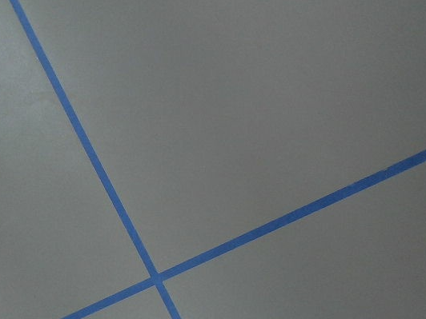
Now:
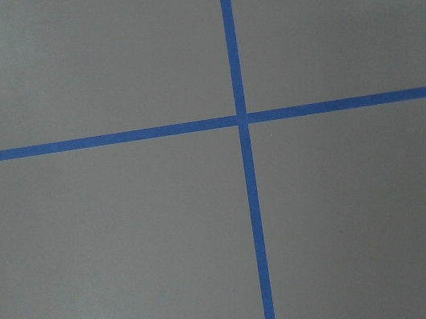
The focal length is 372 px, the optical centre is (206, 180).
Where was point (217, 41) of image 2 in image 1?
[116, 222]
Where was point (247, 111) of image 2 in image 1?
[158, 271]
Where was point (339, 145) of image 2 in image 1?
[241, 278]
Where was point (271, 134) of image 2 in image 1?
[184, 283]
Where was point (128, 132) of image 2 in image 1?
[78, 310]
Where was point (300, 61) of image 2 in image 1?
[185, 218]
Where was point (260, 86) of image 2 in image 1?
[161, 247]
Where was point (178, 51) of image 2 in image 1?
[92, 238]
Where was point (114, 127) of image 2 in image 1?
[67, 309]
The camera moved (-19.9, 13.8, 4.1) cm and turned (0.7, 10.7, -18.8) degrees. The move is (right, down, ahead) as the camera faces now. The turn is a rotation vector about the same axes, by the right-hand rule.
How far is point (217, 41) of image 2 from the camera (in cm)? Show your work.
Same point in image 1: (116, 222)
Lens distortion: small
Without the rotation = (116, 222) rotated by (-0.7, -10.7, 18.8) degrees = (29, 184)
Parallax in x = 29 − 217 = -188 px
Pixels from centre = 29 − 206 = -177 px
Depth = (focal length × move right − pixels from centre × move ahead) / parallax = (372 × (-19.9) − (-177) × 4.1) / (-188) = (-7402.8 − (-725.7)) / (-188) = -6677.1 / (-188) = 35.5 cm
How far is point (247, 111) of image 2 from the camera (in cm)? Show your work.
Same point in image 1: (158, 271)
Lens distortion: small
Without the rotation = (158, 271) rotated by (-0.7, -10.7, 18.8) degrees = (56, 247)
Parallax in x = 56 − 247 = -191 px
Pixels from centre = 56 − 206 = -150 px
Depth = (focal length × move right − pixels from centre × move ahead) / parallax = (372 × (-19.9) − (-150) × 4.1) / (-191) = (-7402.8 − (-615)) / (-191) = -6787.8 / (-191) = 35.5 cm
